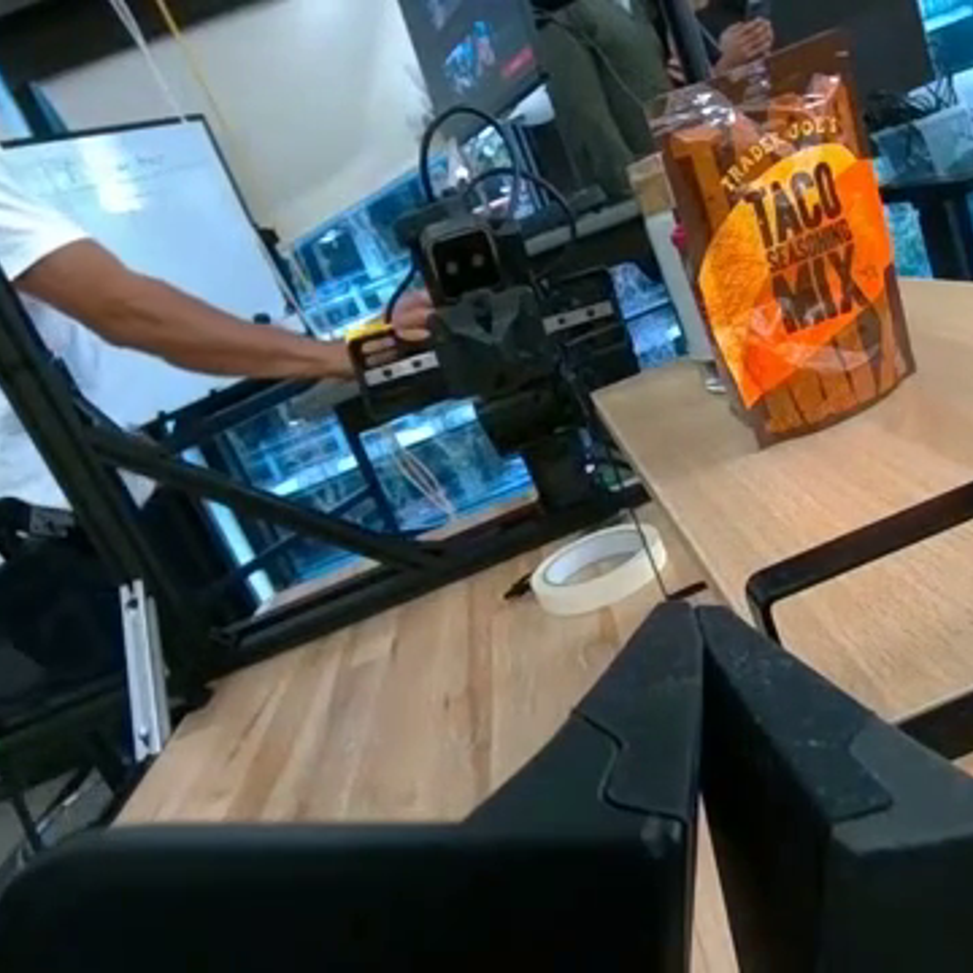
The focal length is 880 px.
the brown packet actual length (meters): 0.12
